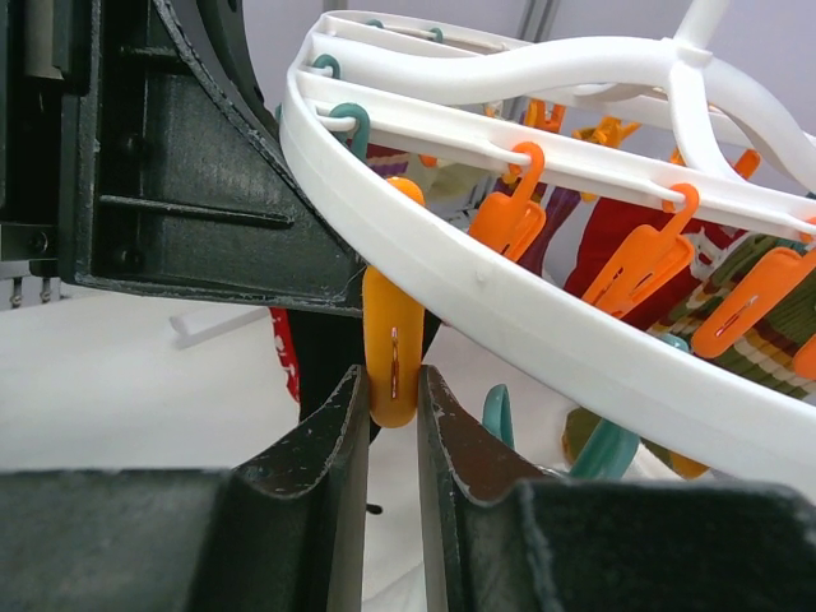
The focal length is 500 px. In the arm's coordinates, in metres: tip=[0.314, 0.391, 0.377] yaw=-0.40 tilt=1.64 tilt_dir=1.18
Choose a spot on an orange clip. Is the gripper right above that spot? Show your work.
Orange clip: pixel (392, 351)
Going straight down, the gripper lands at: (395, 377)
Gap right in the image ≈ -0.005 m
Gap up in the image ≈ -0.007 m, ignoring height (the point only appears above the landing spot because of the viewpoint)
Image right, in the arm's axes = (cos(yaw), sin(yaw)) = (cos(-0.40), sin(-0.40)) = (0.921, -0.389)
Image up, in the arm's axes = (-sin(yaw), cos(yaw)) = (0.389, 0.921)
Move = gap right × image right + gap up × image up = -0.005 × (0.921, -0.389) + (-0.007) × (0.389, 0.921) = (-0.007, -0.005) m
New position = tip + move = (0.314, 0.391) + (-0.007, -0.005) = (0.307, 0.386) m
Length of the move = √((-0.007)² + (-0.005)²) = 0.009 m
Lined up (within 0.02 m)? 0.009 < 0.02, so yes
